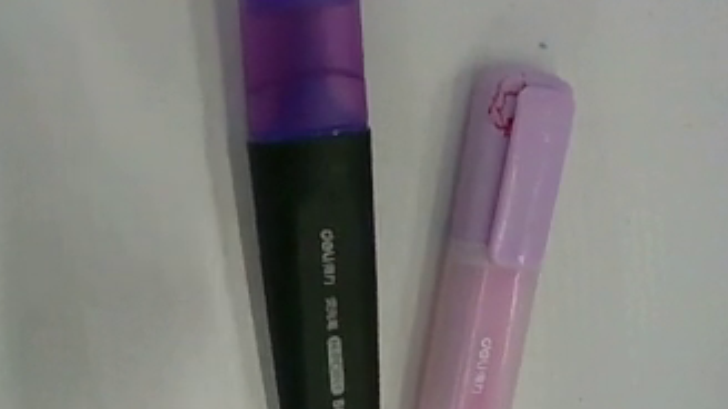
If this photo were mirrored horizontally, which would appear on the left, the dark purple cap near (x=300, y=25) or the stubby purple pen cap near (x=522, y=110)?
The stubby purple pen cap.
After mirroring the image left-to-right, is the stubby purple pen cap near (x=522, y=110) on the right or left side?
Left.
